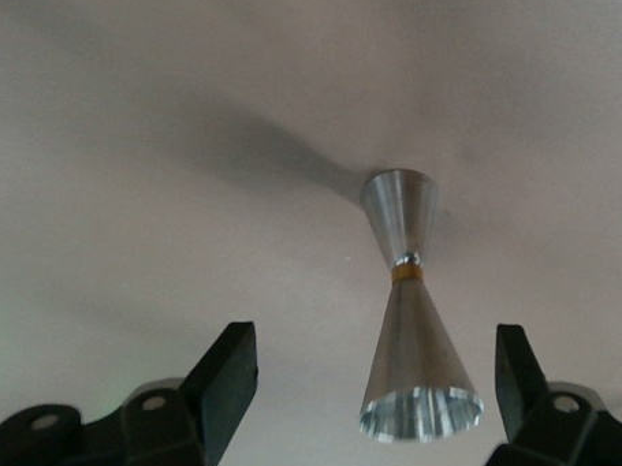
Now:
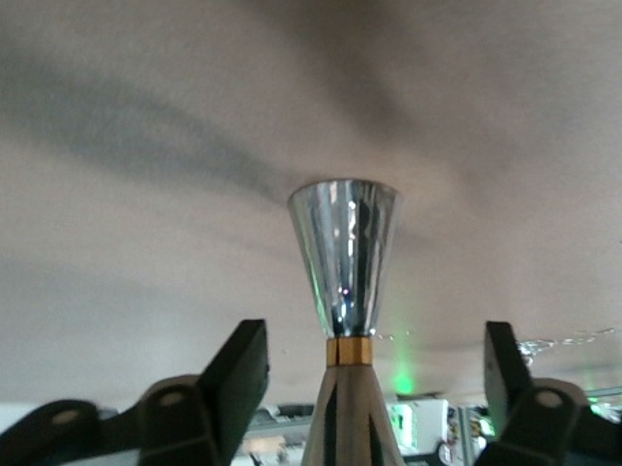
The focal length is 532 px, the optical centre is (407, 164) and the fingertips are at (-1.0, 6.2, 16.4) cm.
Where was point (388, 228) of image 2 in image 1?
[429, 200]
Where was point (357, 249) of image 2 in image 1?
[404, 209]
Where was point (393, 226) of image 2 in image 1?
[433, 201]
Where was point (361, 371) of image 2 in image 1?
[415, 284]
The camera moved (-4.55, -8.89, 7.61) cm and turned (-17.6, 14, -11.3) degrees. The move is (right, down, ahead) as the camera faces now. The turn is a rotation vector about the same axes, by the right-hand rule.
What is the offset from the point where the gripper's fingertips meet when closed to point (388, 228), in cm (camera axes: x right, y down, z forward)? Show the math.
In image 1: (429, 200)
Lens distortion: small
Without the rotation = (429, 200) rotated by (17.6, -14, 11.3) degrees = (305, 24)
Shift in y = 24 - 228 = -204 px
Pixels from centre = 24 - 164 = -140 px
Depth = (focal length * move down - pixels from centre * move ahead) / shift = (532 * (-8.89) - (-140) * 7.61) / (-204) = (-4729.48 - (-1065.4)) / (-204) = -3664.08 / (-204) = 18.0 cm
Right of the camera = (x - centre x) * depth / focal length = (388 - 407) * 18.0 / 532 = -0.6 cm
Down from the camera = (y - centre y) * depth / focal length = (228 - 164) * 18.0 / 532 = 2.2 cm
From the fingertips = (right, down, depth) - fingertips = (-0.6, 2.2, 18.0) - (-1.0, 6.2, 16.4) = (0.4, -4.0, 1.6) cm
Between the fingers? no
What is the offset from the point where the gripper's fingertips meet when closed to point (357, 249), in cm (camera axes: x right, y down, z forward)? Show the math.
In image 1: (404, 209)
Lens distortion: small
Without the rotation = (404, 209) rotated by (17.6, -14, 11.3) degrees = (277, 27)
Shift in y = 27 - 249 = -222 px
Pixels from centre = 27 - 164 = -137 px
Depth = (focal length * move down - pixels from centre * move ahead) / shift = (532 * (-8.89) - (-137) * 7.61) / (-222) = (-4729.48 - (-1042.57)) / (-222) = -3686.91 / (-222) = 16.6 cm
Right of the camera = (x - centre x) * depth / focal length = (357 - 407) * 16.6 / 532 = -1.6 cm
Down from the camera = (y - centre y) * depth / focal length = (249 - 164) * 16.6 / 532 = 2.7 cm
From the fingertips = (right, down, depth) - fingertips = (-1.6, 2.7, 16.6) - (-1.0, 6.2, 16.4) = (-0.6, -3.5, 0.2) cm
Between the fingers? no
